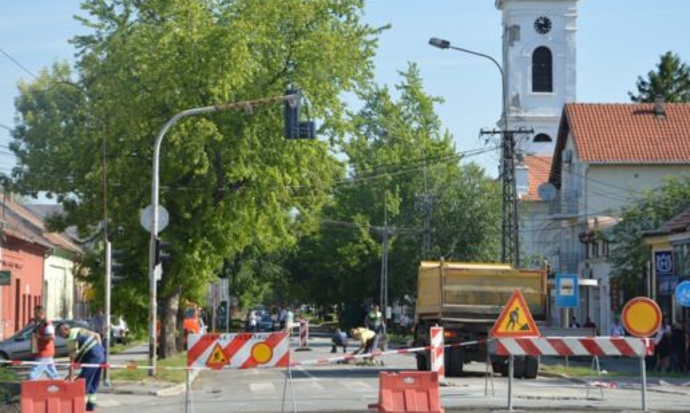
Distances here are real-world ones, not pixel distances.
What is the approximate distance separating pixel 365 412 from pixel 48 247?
158 feet

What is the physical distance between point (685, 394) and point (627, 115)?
162ft

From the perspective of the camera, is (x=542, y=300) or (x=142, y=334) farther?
(x=142, y=334)

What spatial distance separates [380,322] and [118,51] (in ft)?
39.8

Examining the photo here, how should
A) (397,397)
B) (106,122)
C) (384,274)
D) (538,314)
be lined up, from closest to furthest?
(397,397), (538,314), (106,122), (384,274)

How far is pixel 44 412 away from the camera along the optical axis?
21.7 meters

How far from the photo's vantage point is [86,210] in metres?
45.3

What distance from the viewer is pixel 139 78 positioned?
42.0 m

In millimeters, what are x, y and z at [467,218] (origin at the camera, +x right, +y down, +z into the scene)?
(6263, 616, 73227)

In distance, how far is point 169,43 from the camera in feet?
137

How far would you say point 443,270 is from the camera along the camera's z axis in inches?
1346

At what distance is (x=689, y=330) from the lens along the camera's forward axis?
44293 mm

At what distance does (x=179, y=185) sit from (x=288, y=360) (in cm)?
2042

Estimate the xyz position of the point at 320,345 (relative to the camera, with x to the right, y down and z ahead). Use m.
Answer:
(-1.17, 6.55, 67.48)

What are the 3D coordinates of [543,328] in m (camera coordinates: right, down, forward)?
(5.00, 3.07, 36.00)

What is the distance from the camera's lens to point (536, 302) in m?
34.6

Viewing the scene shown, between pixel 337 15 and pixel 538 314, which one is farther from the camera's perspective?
pixel 337 15

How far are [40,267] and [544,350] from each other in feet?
164

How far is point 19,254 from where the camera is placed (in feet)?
206

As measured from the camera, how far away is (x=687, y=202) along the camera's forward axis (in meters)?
58.4

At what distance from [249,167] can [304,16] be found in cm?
516

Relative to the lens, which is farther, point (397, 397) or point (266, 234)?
point (266, 234)

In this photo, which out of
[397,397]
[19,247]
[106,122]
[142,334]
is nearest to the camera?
[397,397]
